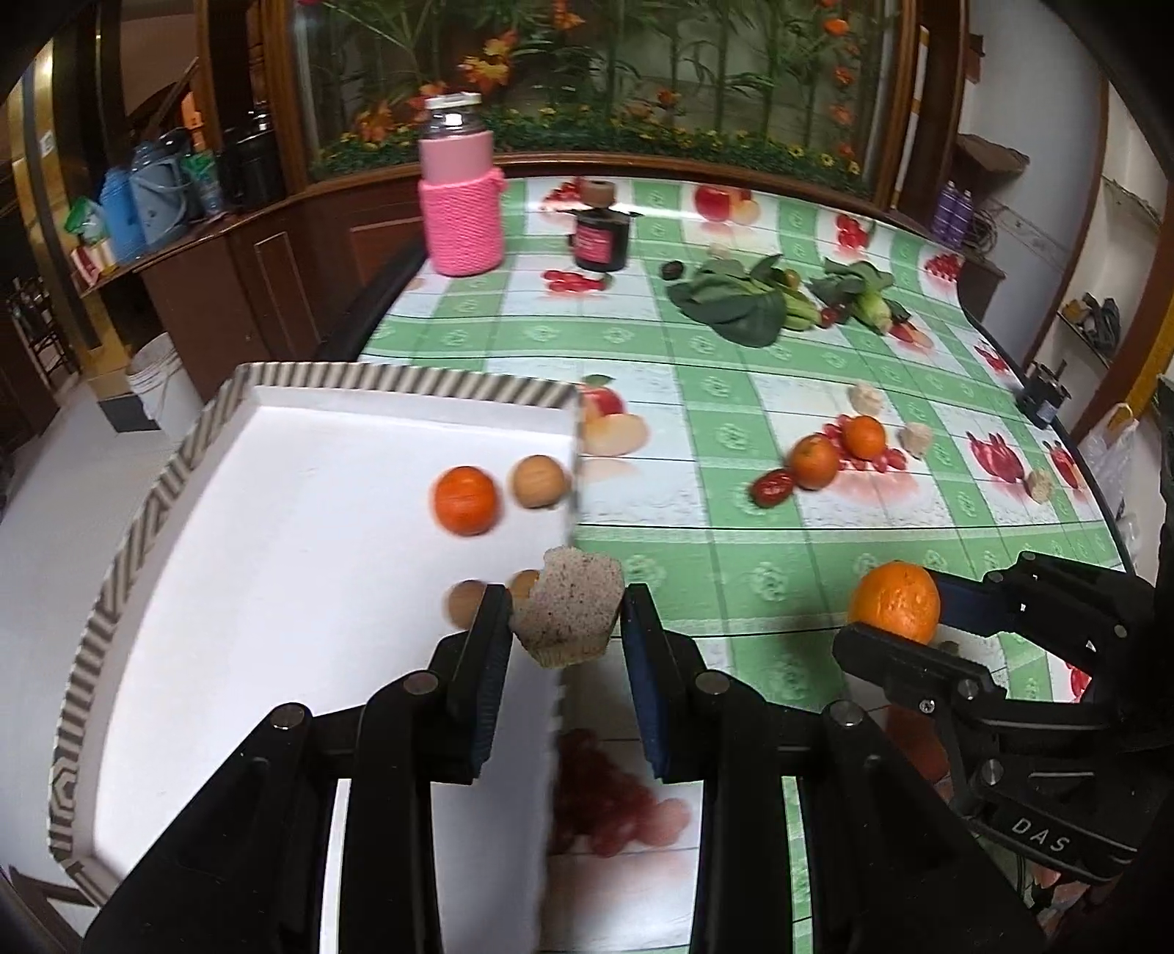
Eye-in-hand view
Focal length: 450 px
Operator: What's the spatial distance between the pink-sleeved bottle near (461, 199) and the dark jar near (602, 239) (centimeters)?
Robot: The dark jar near (602, 239) lies at a distance from the pink-sleeved bottle near (461, 199) of about 14.2 centimeters.
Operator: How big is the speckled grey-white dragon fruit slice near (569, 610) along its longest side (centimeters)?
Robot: Based on the photo, the length of the speckled grey-white dragon fruit slice near (569, 610) is estimated at 3.3 centimeters.
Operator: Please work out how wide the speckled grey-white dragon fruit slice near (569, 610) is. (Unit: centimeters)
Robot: Side to side, the width of the speckled grey-white dragon fruit slice near (569, 610) is about 2.4 centimeters.
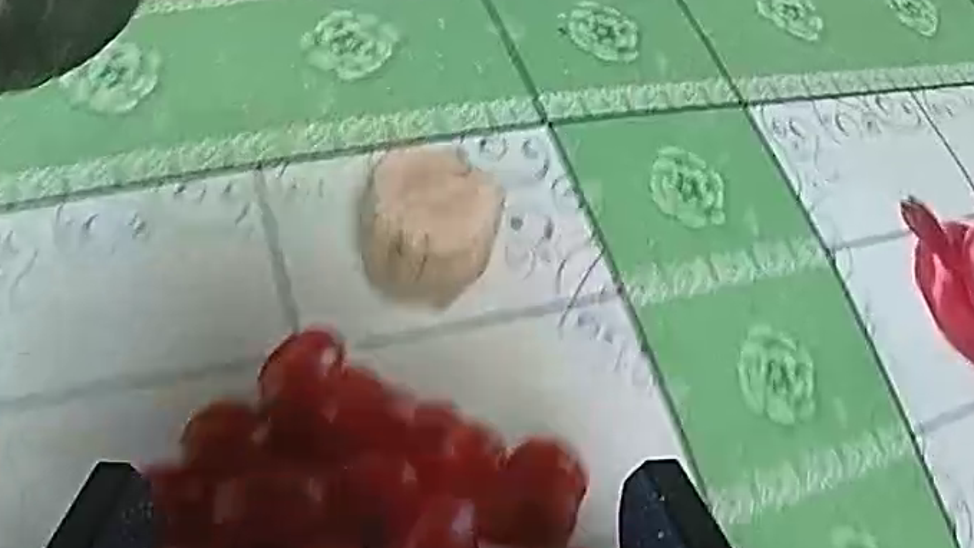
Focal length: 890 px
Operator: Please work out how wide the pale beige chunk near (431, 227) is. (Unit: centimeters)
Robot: Side to side, the width of the pale beige chunk near (431, 227) is about 2.7 centimeters.
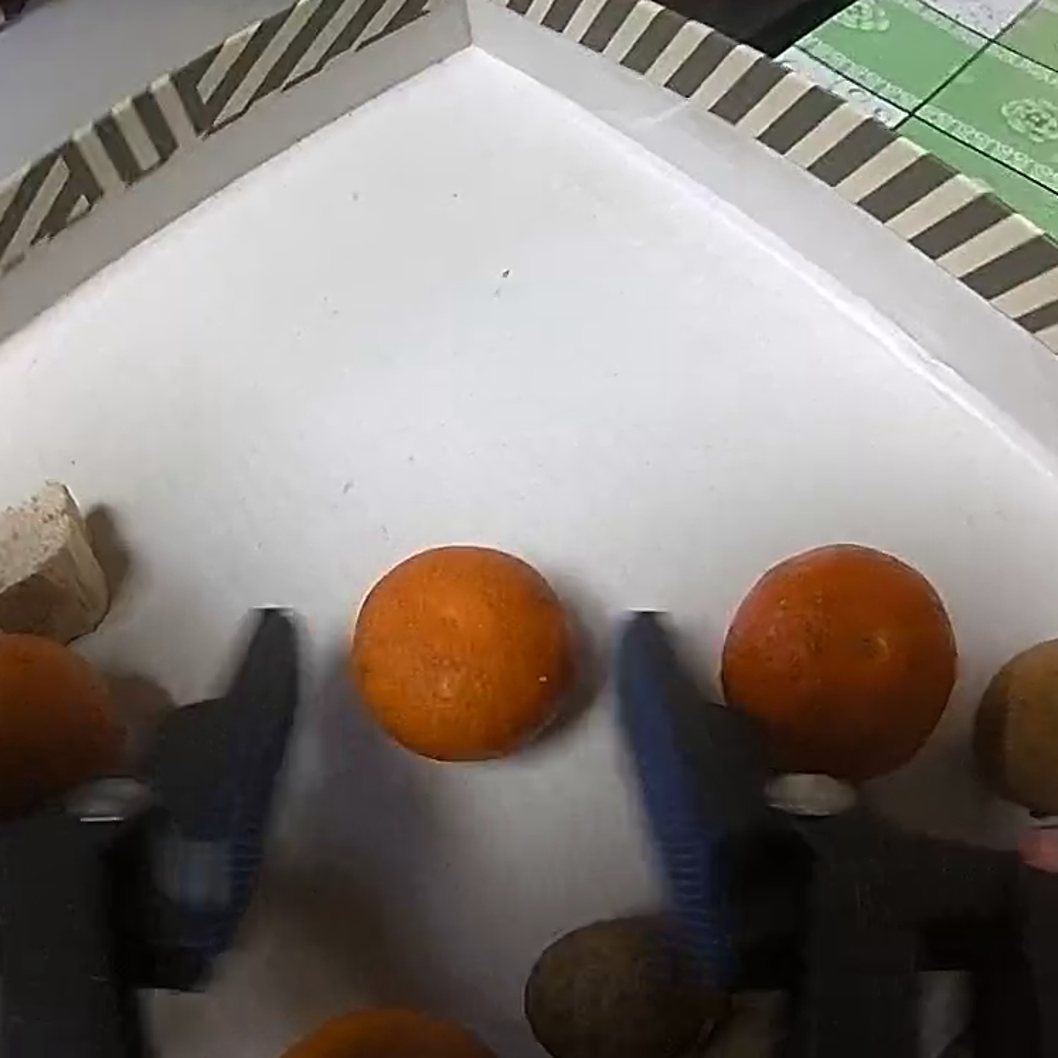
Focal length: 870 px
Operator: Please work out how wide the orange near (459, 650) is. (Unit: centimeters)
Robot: Side to side, the width of the orange near (459, 650) is about 3.2 centimeters.
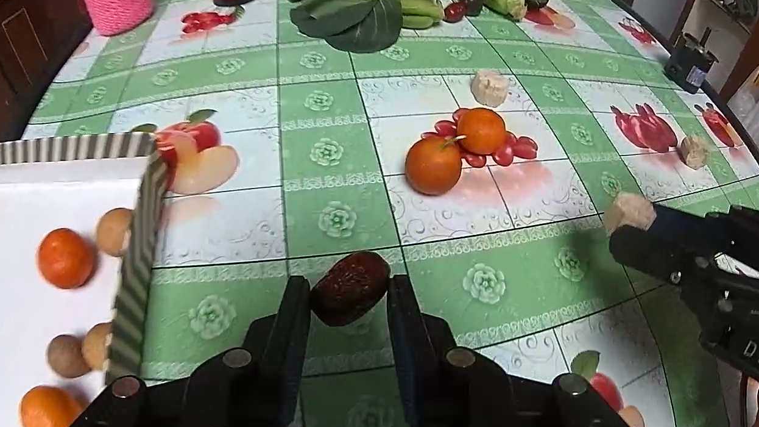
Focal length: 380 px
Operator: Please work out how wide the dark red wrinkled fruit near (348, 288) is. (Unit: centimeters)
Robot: Side to side, the width of the dark red wrinkled fruit near (348, 288) is about 1.9 centimeters.
